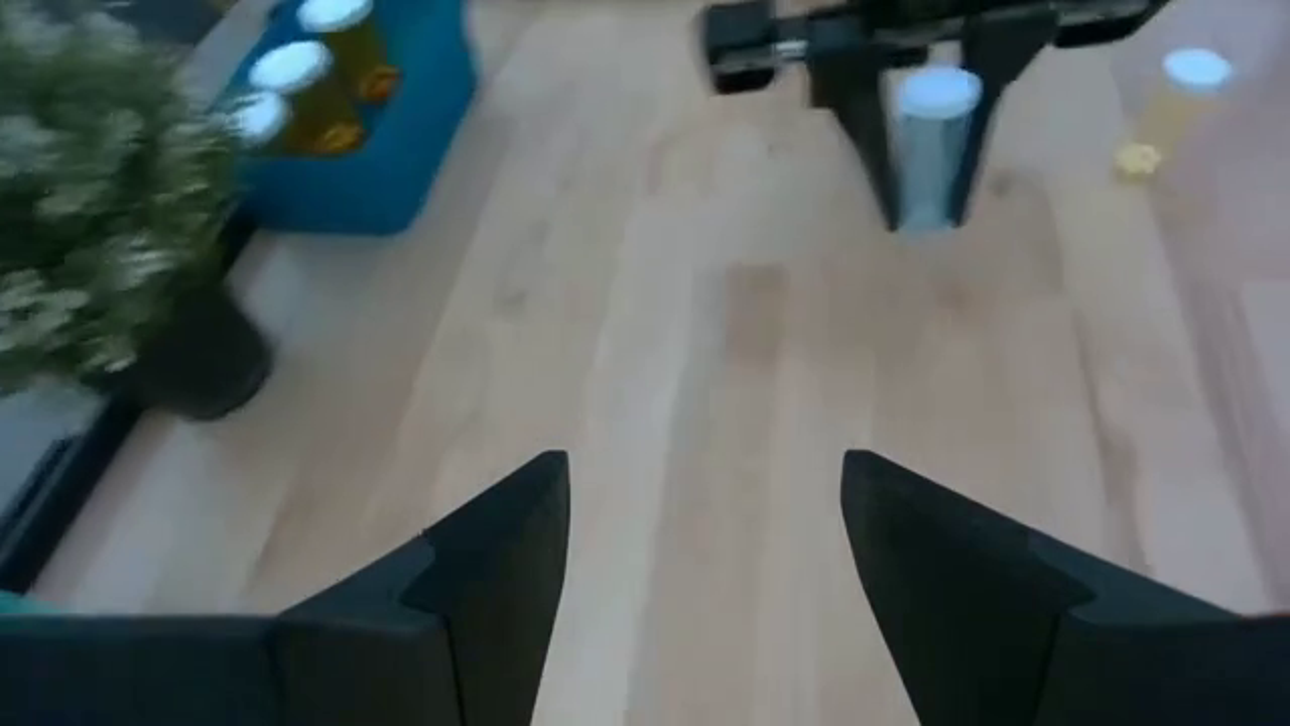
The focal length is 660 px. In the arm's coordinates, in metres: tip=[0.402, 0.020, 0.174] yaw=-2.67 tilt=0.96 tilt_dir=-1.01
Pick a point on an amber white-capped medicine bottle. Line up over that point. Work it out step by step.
Amber white-capped medicine bottle: at (1198, 69)
Spot straight below the gripper: (734, 674)
Gap right in the picture ≈ 0.236 m
Gap up in the picture ≈ 0.242 m
Picture right, in the arm's axes = (cos(yaw), sin(yaw)) = (cos(-2.67), sin(-2.67)) = (-0.891, -0.454)
Picture up, in the arm's axes = (-sin(yaw), cos(yaw)) = (0.454, -0.891)
Move = gap right × picture right + gap up × picture up = 0.236 × (-0.891, -0.454) + 0.242 × (0.454, -0.891) = (-0.100, -0.323) m
Goal = tip + move = (0.402, 0.020) + (-0.100, -0.323) = (0.302, -0.303) m
Distance to move = √((-0.100)² + (-0.323)²) = 0.338 m
Lined up before moving (within 0.02 m)? 0.338 ≥ 0.02, so no
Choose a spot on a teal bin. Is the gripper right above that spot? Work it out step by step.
Teal bin: at (355, 192)
Spot straight below the gripper: (734, 674)
Gap right in the picture ≈ -0.197 m
Gap up in the picture ≈ 0.250 m
Picture right, in the arm's axes = (cos(yaw), sin(yaw)) = (cos(-2.67), sin(-2.67)) = (-0.891, -0.454)
Picture up, in the arm's axes = (-sin(yaw), cos(yaw)) = (0.454, -0.891)
Move = gap right × picture right + gap up × picture up = -0.197 × (-0.891, -0.454) + 0.250 × (0.454, -0.891) = (0.289, -0.133) m
Goal = tip + move = (0.402, 0.020) + (0.289, -0.133) = (0.691, -0.113) m
Distance to move = √(0.289² + (-0.133)²) = 0.318 m
Lined up (within 0.02 m)? 0.318 ≥ 0.02, so no
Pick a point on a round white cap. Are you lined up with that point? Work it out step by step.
Round white cap: at (293, 63)
Spot straight below the gripper: (734, 674)
Gap right in the picture ≈ -0.247 m
Gap up in the picture ≈ 0.339 m
Picture right, in the arm's axes = (cos(yaw), sin(yaw)) = (cos(-2.67), sin(-2.67)) = (-0.891, -0.454)
Picture up, in the arm's axes = (-sin(yaw), cos(yaw)) = (0.454, -0.891)
Move = gap right × picture right + gap up × picture up = -0.247 × (-0.891, -0.454) + 0.339 × (0.454, -0.891) = (0.374, -0.190) m
Goal = tip + move = (0.402, 0.020) + (0.374, -0.190) = (0.776, -0.170) m
Distance to move = √(0.374² + (-0.190)²) = 0.419 m
Lined up (within 0.02 m)? 0.419 ≥ 0.02, so no
